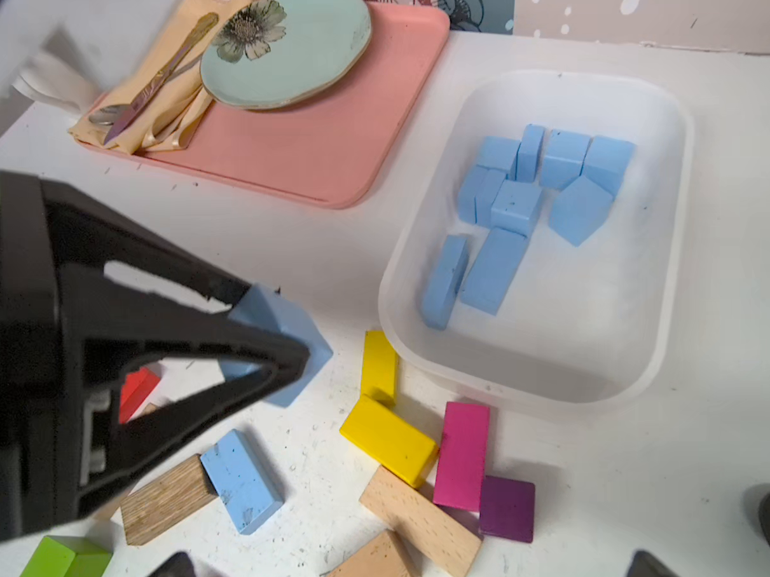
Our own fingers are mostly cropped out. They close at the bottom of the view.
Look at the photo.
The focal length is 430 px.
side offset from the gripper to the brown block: 16.7 centimeters to the left
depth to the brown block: 28.6 centimeters
